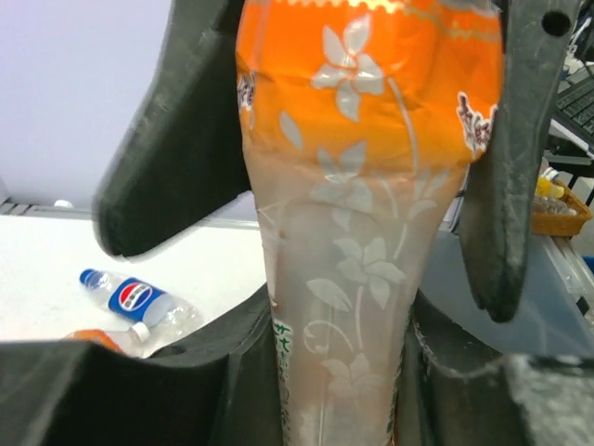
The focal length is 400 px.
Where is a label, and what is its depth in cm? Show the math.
Location: (135, 295)
Opposite edges: (127, 316), (144, 282)
Size in the image = √((144 − 127)² + (316 − 282)²) = 38 px
Actual size ≈ 6.2 cm
Distance = focal length × actual size ÷ size in the image = 400 × 6.2 ÷ 38 = 65.3 cm
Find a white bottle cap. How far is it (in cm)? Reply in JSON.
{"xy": [139, 329], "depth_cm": 64.1}
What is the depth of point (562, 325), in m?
0.800
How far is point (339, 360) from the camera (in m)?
0.089
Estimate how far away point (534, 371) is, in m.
0.033
